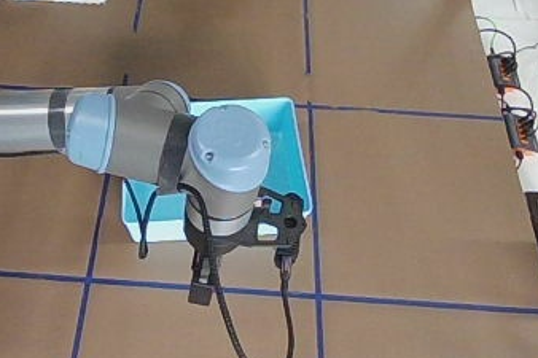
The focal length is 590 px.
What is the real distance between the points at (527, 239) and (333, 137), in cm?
39.2
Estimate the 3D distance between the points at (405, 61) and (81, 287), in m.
0.84
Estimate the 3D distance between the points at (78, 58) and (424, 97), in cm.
75.8
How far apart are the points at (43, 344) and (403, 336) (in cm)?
59.1
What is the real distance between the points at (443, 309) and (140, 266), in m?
0.52
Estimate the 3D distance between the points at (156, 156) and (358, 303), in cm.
62.1
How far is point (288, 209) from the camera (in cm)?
66.1
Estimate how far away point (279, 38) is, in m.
1.35
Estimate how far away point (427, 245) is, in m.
1.06
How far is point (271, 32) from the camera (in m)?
1.35
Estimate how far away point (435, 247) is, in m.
1.06
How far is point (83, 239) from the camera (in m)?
1.06
